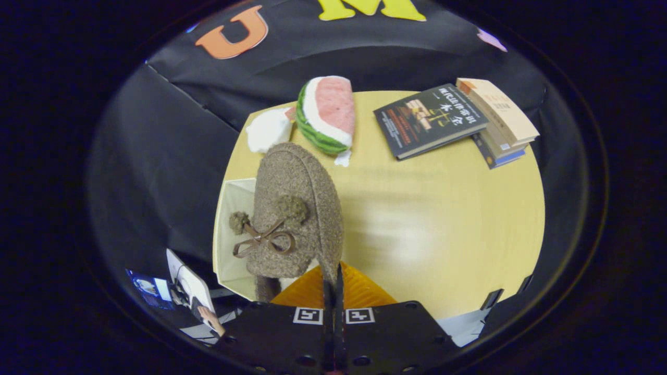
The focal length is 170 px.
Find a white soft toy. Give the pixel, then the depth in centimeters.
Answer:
(268, 130), 42.0 centimeters

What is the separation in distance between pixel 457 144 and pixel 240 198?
58.5cm

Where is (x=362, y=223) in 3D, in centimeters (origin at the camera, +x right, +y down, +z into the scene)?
(5.5, 8.6, 37.6)

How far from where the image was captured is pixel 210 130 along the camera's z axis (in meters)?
0.70

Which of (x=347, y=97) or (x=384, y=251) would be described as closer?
(x=384, y=251)

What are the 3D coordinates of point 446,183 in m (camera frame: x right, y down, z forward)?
(0.262, -0.020, 0.345)

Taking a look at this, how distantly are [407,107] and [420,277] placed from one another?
479 millimetres

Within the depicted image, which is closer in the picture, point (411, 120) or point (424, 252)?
point (424, 252)

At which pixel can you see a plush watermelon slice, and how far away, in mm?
[327,112], 353 mm

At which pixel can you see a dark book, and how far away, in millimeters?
[430, 120], 322 millimeters

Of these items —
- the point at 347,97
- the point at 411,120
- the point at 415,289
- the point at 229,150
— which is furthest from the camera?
the point at 229,150

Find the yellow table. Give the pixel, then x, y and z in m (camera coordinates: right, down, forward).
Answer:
[443, 234], at (0.236, 0.113, 0.314)

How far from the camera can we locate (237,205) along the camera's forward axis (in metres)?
0.34

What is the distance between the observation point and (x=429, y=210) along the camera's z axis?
13.44 inches

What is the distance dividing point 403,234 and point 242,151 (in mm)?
647

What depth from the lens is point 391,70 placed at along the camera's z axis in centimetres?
44.8

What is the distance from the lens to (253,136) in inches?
16.84

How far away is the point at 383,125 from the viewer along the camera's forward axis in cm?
39.3

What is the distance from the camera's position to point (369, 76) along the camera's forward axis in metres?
0.50

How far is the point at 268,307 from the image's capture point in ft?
0.20

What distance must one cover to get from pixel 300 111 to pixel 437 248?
0.49 meters

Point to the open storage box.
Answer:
[232,234]
